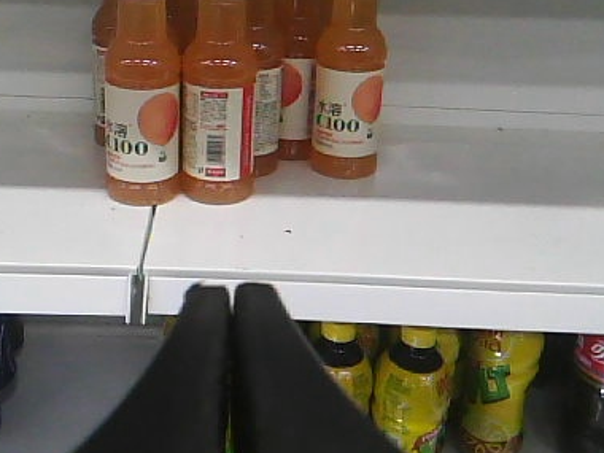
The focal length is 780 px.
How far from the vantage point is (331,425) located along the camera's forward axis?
0.269 feet

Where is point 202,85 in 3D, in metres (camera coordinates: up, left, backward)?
(0.113, 0.080, -0.622)

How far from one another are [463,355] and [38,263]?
440mm

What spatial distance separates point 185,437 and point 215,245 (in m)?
0.53

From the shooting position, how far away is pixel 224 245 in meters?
0.61

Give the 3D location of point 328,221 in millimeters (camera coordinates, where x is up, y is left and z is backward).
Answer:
(4, -21, -658)

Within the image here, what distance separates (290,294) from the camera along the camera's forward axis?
578mm

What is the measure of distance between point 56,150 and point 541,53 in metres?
0.52

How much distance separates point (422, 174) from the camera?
0.76 meters

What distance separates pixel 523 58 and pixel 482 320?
15.25 inches

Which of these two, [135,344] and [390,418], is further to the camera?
[135,344]

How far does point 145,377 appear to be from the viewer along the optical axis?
9.0 cm

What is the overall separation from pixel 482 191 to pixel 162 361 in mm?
668

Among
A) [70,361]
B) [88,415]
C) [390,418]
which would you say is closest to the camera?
[390,418]

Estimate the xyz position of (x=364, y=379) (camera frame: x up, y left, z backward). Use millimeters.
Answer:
(-132, -53, -715)

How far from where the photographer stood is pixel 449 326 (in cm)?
59.4

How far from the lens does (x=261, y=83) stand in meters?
0.67

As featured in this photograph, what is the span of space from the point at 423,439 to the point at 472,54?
40.3 cm

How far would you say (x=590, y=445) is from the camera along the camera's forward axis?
839 mm

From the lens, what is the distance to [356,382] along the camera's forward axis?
709 mm

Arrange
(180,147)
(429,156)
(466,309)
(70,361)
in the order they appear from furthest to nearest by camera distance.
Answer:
(70,361) → (429,156) → (180,147) → (466,309)

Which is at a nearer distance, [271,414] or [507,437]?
[271,414]
